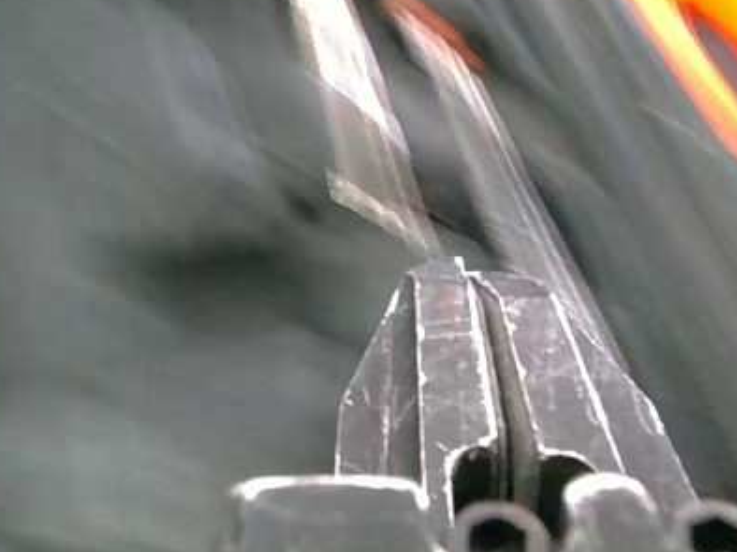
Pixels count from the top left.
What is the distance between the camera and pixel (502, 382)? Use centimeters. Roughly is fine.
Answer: 8 cm.
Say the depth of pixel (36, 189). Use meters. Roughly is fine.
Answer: 0.15 m.
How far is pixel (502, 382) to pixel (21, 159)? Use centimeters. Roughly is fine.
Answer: 12 cm.
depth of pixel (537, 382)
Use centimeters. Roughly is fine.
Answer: 7 cm.
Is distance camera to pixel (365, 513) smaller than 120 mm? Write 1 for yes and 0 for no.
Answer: 1
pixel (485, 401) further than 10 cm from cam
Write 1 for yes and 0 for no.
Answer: 0
